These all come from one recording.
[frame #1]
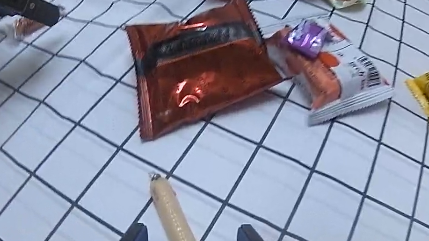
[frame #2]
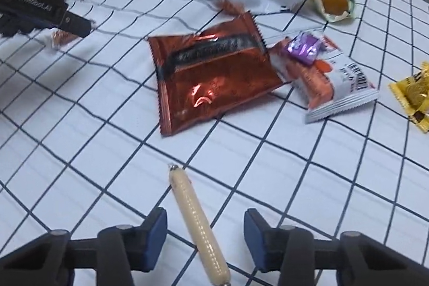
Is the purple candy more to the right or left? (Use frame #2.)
right
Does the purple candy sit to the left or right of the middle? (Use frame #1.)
right
